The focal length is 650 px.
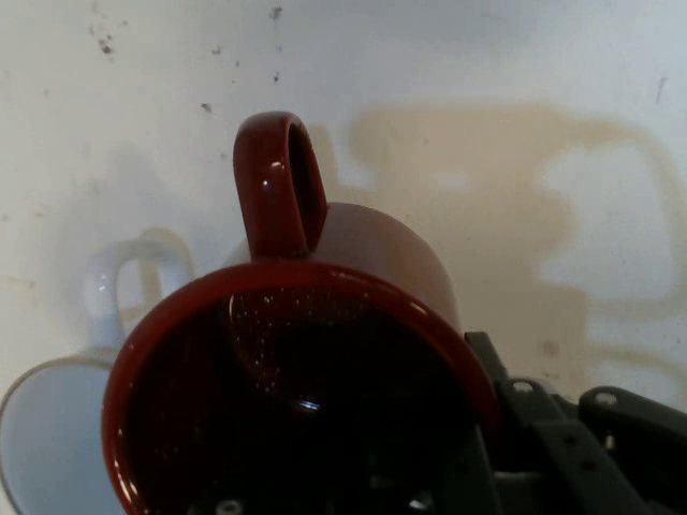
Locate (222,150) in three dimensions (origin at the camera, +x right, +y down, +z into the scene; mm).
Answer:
(-62, -55, 334)

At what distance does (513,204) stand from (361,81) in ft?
0.302

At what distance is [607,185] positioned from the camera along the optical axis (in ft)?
0.947

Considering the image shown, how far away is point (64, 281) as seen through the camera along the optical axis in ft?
1.245

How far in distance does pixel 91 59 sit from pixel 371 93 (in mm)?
152

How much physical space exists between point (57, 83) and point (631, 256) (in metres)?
0.304

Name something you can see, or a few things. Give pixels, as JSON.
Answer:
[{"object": "white ceramic mug", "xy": [64, 430]}]

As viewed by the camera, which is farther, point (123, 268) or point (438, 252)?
point (123, 268)

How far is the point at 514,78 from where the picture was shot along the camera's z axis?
0.949ft

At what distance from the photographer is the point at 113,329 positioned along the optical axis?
376 millimetres

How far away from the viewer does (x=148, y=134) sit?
0.344 m

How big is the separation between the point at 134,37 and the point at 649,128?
250 mm

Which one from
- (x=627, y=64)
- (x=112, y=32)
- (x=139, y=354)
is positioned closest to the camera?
(x=139, y=354)

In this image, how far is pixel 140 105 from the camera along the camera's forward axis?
1.121 feet

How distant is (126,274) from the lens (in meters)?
0.367

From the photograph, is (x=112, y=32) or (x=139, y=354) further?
(x=112, y=32)

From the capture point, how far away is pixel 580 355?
0.310 m

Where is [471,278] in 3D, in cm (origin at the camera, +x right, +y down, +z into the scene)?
(6.2, 1.1, 31.5)
